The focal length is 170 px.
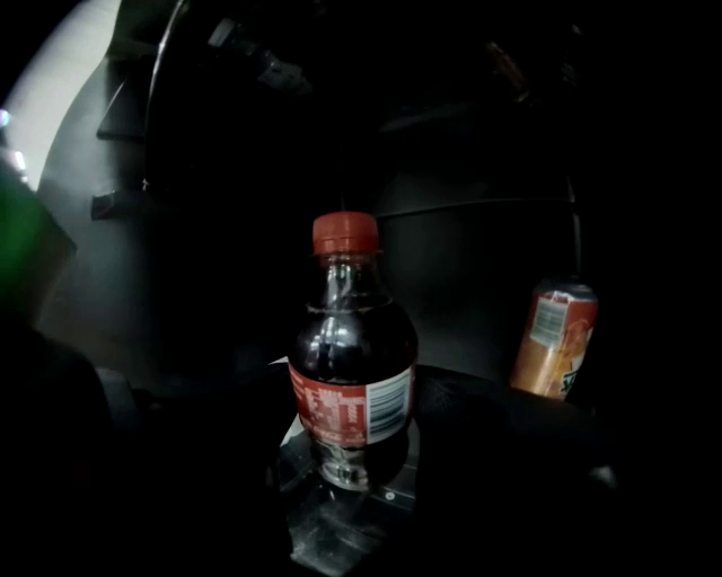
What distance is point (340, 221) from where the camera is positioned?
6.5cm

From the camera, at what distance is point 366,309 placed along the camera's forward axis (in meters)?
0.066

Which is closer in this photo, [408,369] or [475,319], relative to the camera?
[408,369]

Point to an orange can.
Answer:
(554,337)

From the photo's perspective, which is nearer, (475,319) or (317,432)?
(317,432)

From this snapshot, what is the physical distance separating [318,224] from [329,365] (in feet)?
0.185

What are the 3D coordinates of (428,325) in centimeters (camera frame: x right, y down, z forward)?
(8.3, 4.9, 19.6)

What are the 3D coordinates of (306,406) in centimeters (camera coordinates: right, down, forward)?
(-2.3, 5.2, 6.2)

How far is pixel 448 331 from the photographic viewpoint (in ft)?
0.607

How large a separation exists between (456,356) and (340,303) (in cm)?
18.9

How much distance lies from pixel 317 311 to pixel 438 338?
17.5 cm

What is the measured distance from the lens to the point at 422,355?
202mm

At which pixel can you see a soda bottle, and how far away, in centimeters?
[351, 360], 5.7 centimeters

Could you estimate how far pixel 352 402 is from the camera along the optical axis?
0.055 metres

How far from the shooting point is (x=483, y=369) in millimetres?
167

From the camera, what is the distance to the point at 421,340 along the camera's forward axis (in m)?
0.201

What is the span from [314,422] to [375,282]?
0.068 metres

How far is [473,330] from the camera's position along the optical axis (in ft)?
0.561
